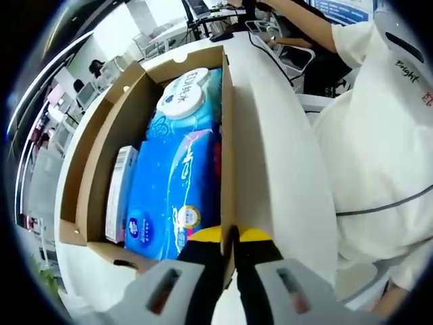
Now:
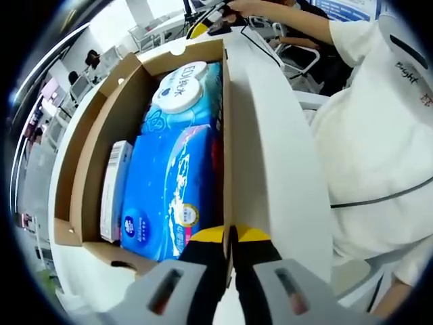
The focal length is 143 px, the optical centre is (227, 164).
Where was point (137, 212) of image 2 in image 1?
[141, 214]
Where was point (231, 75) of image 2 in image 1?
[233, 81]
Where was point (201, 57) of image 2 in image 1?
[203, 64]
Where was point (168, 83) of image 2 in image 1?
[172, 90]
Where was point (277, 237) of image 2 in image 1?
[280, 239]
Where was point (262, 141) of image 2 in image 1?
[264, 145]
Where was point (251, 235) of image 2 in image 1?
[252, 235]
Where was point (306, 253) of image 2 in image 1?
[310, 256]
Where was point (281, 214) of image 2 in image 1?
[284, 217]
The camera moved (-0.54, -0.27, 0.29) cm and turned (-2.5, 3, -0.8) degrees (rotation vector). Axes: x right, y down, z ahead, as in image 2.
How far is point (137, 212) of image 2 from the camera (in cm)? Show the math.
In image 1: (141, 214)
Lens distortion: too large to triangulate
Estimated depth ≈ 10.9 cm
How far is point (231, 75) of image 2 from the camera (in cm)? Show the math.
In image 1: (233, 81)
Lens distortion: too large to triangulate
Estimated depth ≈ 25.1 cm
